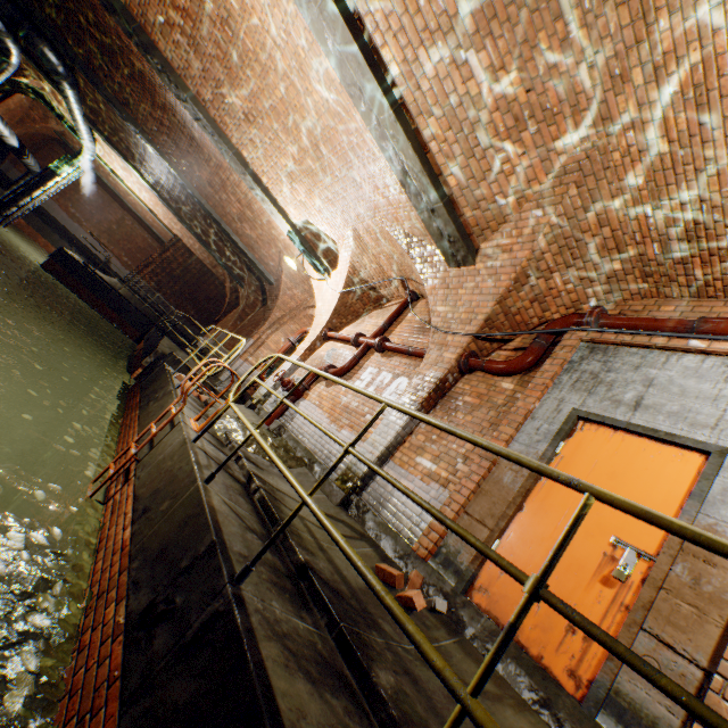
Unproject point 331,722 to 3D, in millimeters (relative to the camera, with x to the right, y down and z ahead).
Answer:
(-137, 1515, 1537)

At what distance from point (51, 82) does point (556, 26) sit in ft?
60.8

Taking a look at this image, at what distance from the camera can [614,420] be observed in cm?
357

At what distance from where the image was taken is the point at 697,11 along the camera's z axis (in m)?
2.58

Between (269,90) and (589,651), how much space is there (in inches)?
332

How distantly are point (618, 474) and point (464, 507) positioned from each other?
1462 millimetres

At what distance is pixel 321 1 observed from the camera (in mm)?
3908

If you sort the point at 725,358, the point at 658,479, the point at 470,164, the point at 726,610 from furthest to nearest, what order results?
the point at 470,164 > the point at 725,358 > the point at 658,479 > the point at 726,610

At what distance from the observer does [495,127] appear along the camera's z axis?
4035 mm

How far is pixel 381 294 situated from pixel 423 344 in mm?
2646

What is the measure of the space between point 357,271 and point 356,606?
23.8ft

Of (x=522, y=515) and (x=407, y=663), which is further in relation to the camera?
(x=522, y=515)

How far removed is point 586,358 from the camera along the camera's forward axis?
4309 mm

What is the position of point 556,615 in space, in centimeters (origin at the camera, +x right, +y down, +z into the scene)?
(150, 196, 283)

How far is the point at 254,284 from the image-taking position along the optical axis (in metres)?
17.2

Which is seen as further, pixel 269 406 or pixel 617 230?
pixel 269 406

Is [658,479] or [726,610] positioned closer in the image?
[726,610]

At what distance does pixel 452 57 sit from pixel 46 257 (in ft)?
97.3

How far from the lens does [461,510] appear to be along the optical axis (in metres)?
3.87

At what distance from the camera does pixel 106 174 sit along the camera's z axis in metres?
22.0

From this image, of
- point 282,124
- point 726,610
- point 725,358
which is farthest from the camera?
point 282,124

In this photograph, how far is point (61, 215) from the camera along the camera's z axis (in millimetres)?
25469

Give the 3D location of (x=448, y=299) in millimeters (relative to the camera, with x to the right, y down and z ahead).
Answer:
(1380, -1046, 5926)
